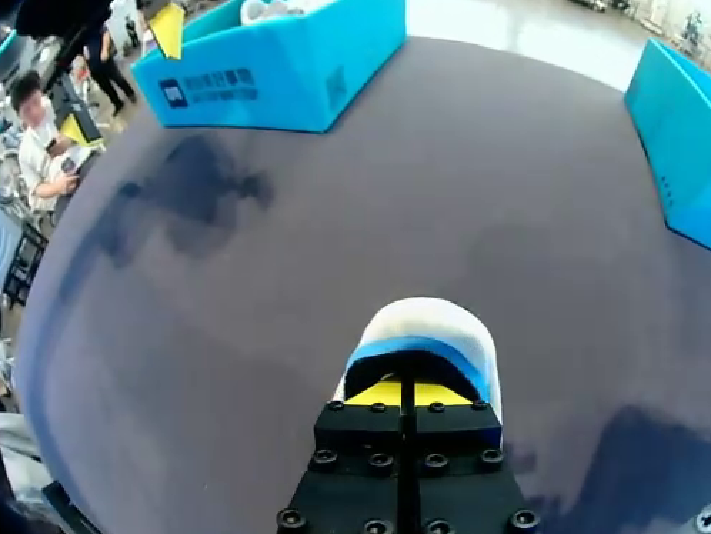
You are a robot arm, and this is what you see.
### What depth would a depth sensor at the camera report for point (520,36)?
Point (520,36) appears at a camera distance of 17 inches.

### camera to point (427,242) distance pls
From the viewpoint of this photo, point (427,242) is 9 inches away.

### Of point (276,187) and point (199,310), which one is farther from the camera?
Of point (199,310) and point (276,187), the one sitting further away is point (276,187).

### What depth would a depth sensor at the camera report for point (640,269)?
Point (640,269) appears at a camera distance of 7 inches.

